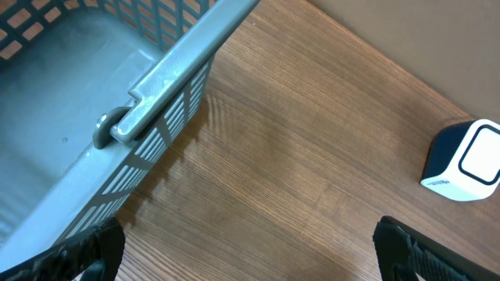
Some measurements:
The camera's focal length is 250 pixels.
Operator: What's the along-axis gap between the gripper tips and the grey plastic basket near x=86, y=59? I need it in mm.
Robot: That'd be 303 millimetres.
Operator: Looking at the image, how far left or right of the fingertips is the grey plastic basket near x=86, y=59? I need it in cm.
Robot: 23.4 centimetres left to line up with the grey plastic basket near x=86, y=59.
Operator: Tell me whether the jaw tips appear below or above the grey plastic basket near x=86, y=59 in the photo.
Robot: The jaw tips appear below the grey plastic basket near x=86, y=59 in the photo.
